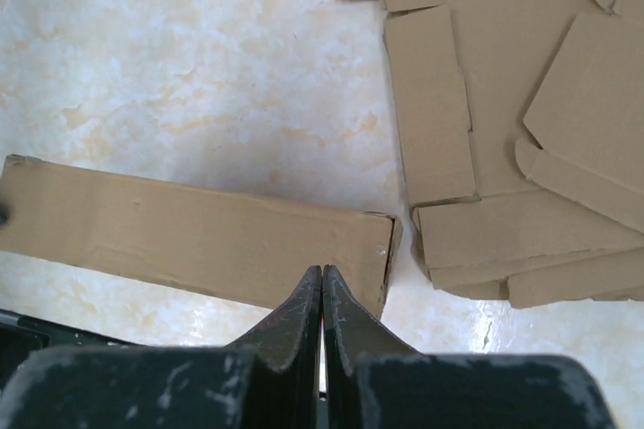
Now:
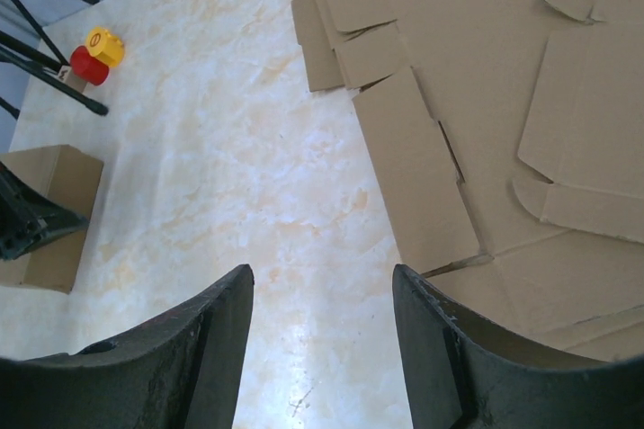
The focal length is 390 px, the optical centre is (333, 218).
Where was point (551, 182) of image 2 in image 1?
[541, 148]
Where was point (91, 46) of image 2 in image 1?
out of view
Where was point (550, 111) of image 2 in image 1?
[557, 88]
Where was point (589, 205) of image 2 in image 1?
[564, 173]
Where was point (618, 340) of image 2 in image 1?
[551, 272]
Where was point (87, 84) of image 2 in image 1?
out of view
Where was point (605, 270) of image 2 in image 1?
[559, 223]
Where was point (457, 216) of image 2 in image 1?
[462, 160]
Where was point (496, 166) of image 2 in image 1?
[501, 124]
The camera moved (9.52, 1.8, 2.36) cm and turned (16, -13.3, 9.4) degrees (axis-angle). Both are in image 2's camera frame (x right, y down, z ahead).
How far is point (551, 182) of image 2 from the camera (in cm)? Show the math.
Same point in image 1: (541, 148)
Lens distortion: small
Corrected for the turn = (541, 148) rotated by (-16, 13.3, -9.4) degrees = (660, 209)
Disparity in x = 660 - 551 = 109 px
Pixels from centre = 660 - 333 = 327 px
Depth = (focal length * move right - pixels from centre * move ahead) / disparity = (390 * 9.52 - 327 * 2.36) / 109 = (3712.8 - 771.72) / 109 = 2941.08 / 109 = 27.0 cm
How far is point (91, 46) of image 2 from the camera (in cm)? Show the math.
Same point in image 1: out of view, so can't triangulate
Estimated depth ~ 59.5 cm
